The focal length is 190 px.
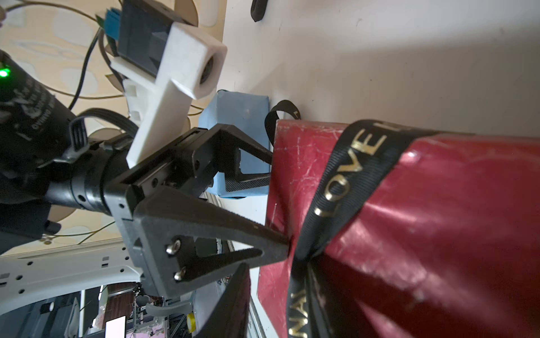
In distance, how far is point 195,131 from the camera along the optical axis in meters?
0.168

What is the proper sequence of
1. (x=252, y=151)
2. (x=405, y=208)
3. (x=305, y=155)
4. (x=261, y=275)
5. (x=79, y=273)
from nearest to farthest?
(x=405, y=208) < (x=305, y=155) < (x=261, y=275) < (x=252, y=151) < (x=79, y=273)

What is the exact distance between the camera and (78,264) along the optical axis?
31.2cm

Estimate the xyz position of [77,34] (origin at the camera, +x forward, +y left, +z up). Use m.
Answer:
(0.435, 0.455, 0.280)

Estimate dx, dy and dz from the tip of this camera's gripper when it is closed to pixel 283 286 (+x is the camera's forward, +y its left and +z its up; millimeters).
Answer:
(21, -5, -19)

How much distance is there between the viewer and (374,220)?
69 mm

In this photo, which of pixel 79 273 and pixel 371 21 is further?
pixel 79 273

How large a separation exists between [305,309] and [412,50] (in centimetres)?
15.5

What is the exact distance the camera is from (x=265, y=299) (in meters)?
0.132

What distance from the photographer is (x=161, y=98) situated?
110 mm

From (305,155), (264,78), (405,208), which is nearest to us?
(405,208)

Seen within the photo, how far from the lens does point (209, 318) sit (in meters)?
0.063

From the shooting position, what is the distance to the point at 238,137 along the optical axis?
171 millimetres

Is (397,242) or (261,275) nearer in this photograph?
(397,242)

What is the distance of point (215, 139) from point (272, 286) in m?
0.117

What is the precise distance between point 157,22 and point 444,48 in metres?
0.156

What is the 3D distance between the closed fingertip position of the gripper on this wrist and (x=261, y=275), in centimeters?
5.0

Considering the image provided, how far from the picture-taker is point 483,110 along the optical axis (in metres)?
0.096

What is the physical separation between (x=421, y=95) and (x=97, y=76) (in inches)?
26.69

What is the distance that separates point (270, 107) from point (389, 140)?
22.0cm

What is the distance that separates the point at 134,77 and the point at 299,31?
0.177 m

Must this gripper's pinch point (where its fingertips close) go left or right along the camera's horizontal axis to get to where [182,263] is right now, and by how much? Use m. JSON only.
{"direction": "left", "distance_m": 0.057}

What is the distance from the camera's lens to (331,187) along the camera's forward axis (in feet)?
0.250

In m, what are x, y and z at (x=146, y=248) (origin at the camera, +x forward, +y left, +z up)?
(0.104, 0.071, -0.043)

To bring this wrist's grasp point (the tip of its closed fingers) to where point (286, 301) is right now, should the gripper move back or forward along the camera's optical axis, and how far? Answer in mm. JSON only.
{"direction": "forward", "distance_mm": 18}

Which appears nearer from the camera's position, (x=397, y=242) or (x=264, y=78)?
(x=397, y=242)

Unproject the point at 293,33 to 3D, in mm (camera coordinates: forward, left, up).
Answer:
(222, -23, 144)
